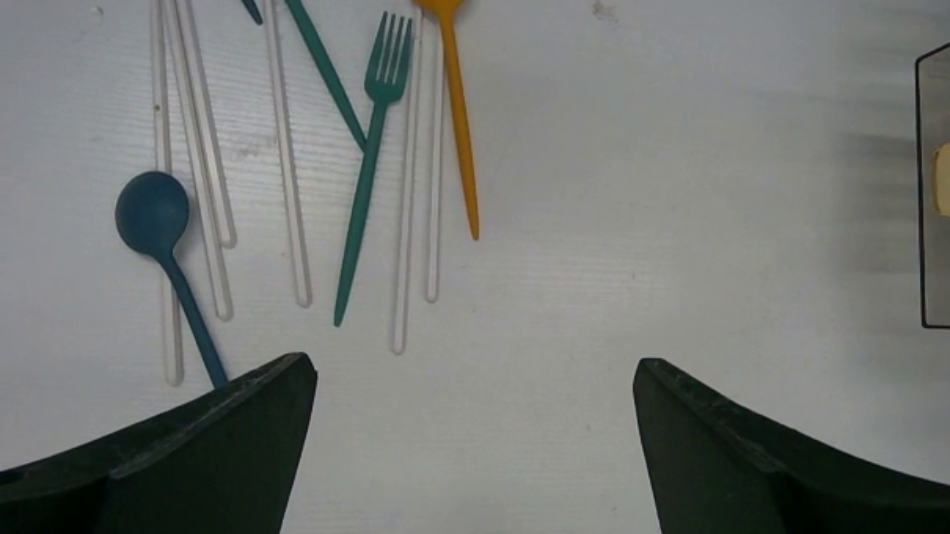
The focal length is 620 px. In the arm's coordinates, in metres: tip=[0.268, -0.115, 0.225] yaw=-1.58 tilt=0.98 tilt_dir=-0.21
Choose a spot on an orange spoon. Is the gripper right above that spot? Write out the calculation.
Orange spoon: pixel (453, 87)
Going straight down, the gripper lands at: (387, 353)
Error right in the picture ≈ 0.035 m
Error up in the picture ≈ 0.155 m
Picture right, in the arm's axes = (cos(yaw), sin(yaw)) = (cos(-1.58), sin(-1.58)) = (-0.009, -1.000)
Picture up, in the arm's axes = (-sin(yaw), cos(yaw)) = (1.000, -0.009)
Move = error right × picture right + error up × picture up = 0.035 × (-0.009, -1.000) + 0.155 × (1.000, -0.009) = (0.155, -0.036) m
Goal = tip + move = (0.268, -0.115) + (0.155, -0.036) = (0.423, -0.151) m
Length of the move = √(0.155² + (-0.036)²) = 0.159 m
Lined up (within 0.02 m)? 0.159 ≥ 0.02, so no
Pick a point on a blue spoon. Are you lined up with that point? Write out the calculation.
Blue spoon: pixel (165, 248)
Going straight down, the gripper lands at: (387, 353)
Error right in the picture ≈ -0.115 m
Error up in the picture ≈ 0.054 m
Picture right, in the arm's axes = (cos(yaw), sin(yaw)) = (cos(-1.58), sin(-1.58)) = (-0.009, -1.000)
Picture up, in the arm's axes = (-sin(yaw), cos(yaw)) = (1.000, -0.009)
Move = error right × picture right + error up × picture up = -0.115 × (-0.009, -1.000) + 0.054 × (1.000, -0.009) = (0.055, 0.115) m
Goal = tip + move = (0.268, -0.115) + (0.055, 0.115) = (0.323, 0.000) m
Length of the move = √(0.055² + 0.115²) = 0.127 m
Lined up (within 0.02 m)? 0.127 ≥ 0.02, so no
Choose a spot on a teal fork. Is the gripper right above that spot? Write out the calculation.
Teal fork: pixel (372, 165)
Going straight down, the gripper lands at: (387, 353)
Error right in the picture ≈ -0.011 m
Error up in the picture ≈ 0.106 m
Picture right, in the arm's axes = (cos(yaw), sin(yaw)) = (cos(-1.58), sin(-1.58)) = (-0.009, -1.000)
Picture up, in the arm's axes = (-sin(yaw), cos(yaw)) = (1.000, -0.009)
Move = error right × picture right + error up × picture up = -0.011 × (-0.009, -1.000) + 0.106 × (1.000, -0.009) = (0.106, 0.010) m
Goal = tip + move = (0.268, -0.115) + (0.106, 0.010) = (0.374, -0.105) m
Length of the move = √(0.106² + 0.010²) = 0.106 m
Lined up (within 0.02 m)? 0.106 ≥ 0.02, so no
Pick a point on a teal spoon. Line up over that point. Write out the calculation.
Teal spoon: pixel (306, 22)
Going straight down, the gripper lands at: (387, 353)
Error right in the picture ≈ -0.049 m
Error up in the picture ≈ 0.186 m
Picture right, in the arm's axes = (cos(yaw), sin(yaw)) = (cos(-1.58), sin(-1.58)) = (-0.009, -1.000)
Picture up, in the arm's axes = (-sin(yaw), cos(yaw)) = (1.000, -0.009)
Move = error right × picture right + error up × picture up = -0.049 × (-0.009, -1.000) + 0.186 × (1.000, -0.009) = (0.186, 0.047) m
Goal = tip + move = (0.268, -0.115) + (0.186, 0.047) = (0.454, -0.068) m
Length of the move = √(0.186² + 0.047²) = 0.192 m
Lined up before moving (within 0.02 m)? 0.192 ≥ 0.02, so no
